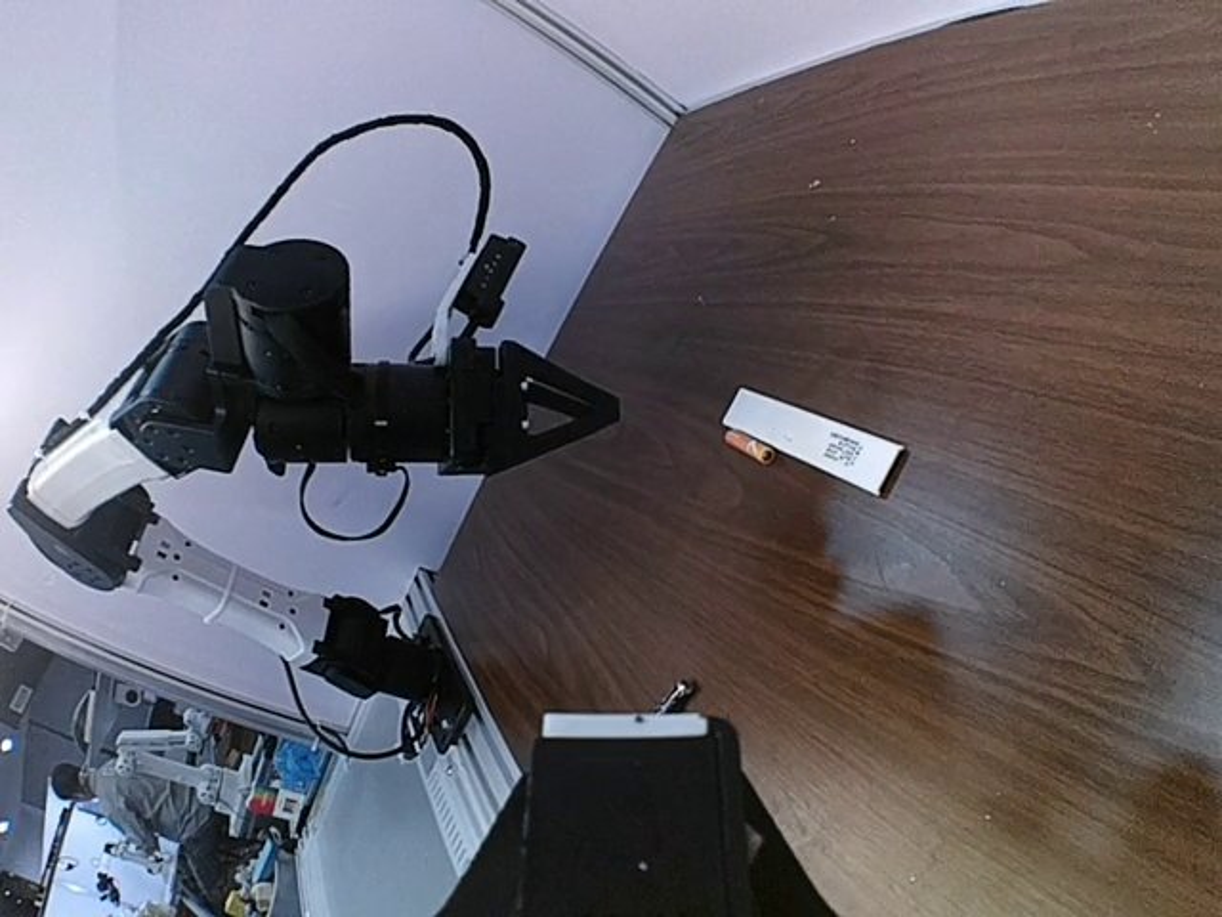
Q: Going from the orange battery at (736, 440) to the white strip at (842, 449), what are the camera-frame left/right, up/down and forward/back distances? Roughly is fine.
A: 5 cm right; 1 cm down; 8 cm back.
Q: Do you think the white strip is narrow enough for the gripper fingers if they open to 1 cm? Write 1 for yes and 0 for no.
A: 0
